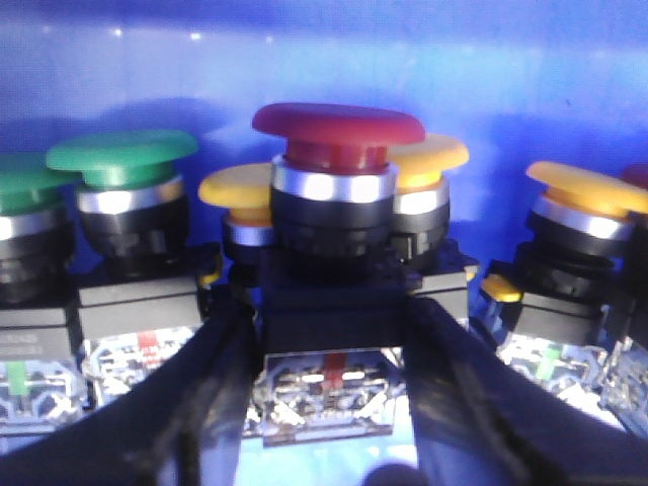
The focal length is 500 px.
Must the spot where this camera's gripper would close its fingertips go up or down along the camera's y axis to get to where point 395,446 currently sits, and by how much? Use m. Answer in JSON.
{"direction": "down", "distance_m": 0.052}

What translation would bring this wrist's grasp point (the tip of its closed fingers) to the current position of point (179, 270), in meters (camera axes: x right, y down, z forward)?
(-0.039, -0.020, 0.020)

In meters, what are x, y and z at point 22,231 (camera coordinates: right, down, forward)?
(-0.075, 0.002, 0.125)

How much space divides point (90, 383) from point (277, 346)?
0.226 feet

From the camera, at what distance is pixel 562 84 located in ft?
0.546

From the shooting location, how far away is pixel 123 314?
13.5 cm

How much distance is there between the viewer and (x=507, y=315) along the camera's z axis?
0.509ft

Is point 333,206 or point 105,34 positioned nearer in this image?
point 333,206

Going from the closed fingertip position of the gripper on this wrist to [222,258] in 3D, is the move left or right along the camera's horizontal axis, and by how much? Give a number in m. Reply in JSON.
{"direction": "left", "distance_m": 0.031}

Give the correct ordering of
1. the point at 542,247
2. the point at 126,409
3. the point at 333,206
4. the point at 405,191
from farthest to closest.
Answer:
the point at 542,247, the point at 405,191, the point at 333,206, the point at 126,409

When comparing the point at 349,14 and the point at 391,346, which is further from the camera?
the point at 349,14

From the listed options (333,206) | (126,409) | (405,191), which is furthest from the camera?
(405,191)

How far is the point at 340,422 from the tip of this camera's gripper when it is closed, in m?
0.015

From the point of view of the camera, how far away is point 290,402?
114 mm

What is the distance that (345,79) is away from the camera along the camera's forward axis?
159 mm

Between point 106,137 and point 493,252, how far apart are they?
132 mm

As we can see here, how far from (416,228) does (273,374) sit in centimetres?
5.7

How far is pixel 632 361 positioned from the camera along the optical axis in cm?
14.9

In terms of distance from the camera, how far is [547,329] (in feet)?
0.499

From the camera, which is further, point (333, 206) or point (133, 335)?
point (133, 335)

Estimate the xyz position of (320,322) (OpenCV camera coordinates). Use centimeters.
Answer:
(-0.1, 2.1, 10.7)

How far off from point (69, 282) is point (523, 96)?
0.151 m

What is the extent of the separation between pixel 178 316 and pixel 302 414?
4.5 cm

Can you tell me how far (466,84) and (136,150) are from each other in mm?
105

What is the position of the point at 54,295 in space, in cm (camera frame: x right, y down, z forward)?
(-7.2, 1.9, 13.4)

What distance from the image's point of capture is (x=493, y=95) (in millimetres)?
165

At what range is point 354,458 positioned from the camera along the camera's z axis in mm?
190
